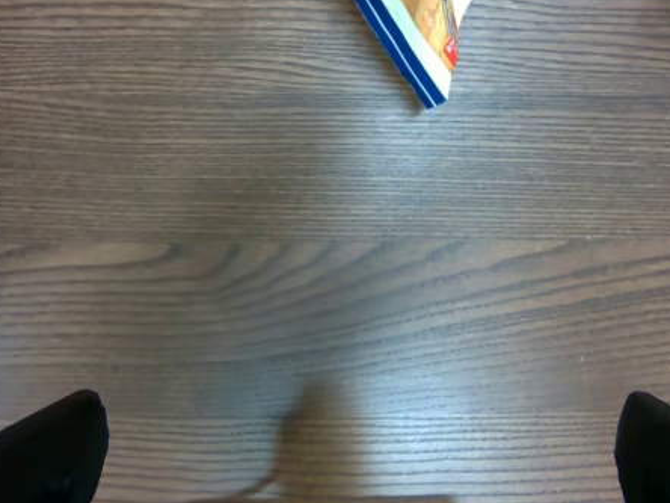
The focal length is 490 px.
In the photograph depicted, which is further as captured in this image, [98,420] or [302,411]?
[302,411]

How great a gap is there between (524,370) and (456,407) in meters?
0.052

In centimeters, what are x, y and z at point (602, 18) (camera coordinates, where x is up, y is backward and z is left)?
(13.9, -28.3, -16.0)

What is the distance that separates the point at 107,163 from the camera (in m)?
0.304

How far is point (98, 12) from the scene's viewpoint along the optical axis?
288mm

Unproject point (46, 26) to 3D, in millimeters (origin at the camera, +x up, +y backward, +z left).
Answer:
(132, -290, 169)

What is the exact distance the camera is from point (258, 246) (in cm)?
31.3

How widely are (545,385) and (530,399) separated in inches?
0.55

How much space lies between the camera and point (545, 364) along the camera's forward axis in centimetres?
32.7

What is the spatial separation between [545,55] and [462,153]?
0.248 feet

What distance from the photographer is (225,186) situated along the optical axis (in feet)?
1.004

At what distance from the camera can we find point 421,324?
0.322 m

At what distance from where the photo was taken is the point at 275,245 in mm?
313

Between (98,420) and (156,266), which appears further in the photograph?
(156,266)

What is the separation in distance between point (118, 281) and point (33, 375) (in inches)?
3.52

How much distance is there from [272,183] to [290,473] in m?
0.201

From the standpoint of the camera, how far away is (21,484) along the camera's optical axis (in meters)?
0.073

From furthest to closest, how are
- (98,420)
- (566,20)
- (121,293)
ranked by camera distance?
(121,293) → (566,20) → (98,420)

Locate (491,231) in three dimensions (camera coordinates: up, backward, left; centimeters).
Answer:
(1.3, -30.9, -10.0)

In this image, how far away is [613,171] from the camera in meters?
0.300

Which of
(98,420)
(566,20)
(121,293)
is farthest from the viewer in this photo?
(121,293)

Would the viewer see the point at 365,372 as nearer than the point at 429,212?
No

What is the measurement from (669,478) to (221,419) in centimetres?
30.3
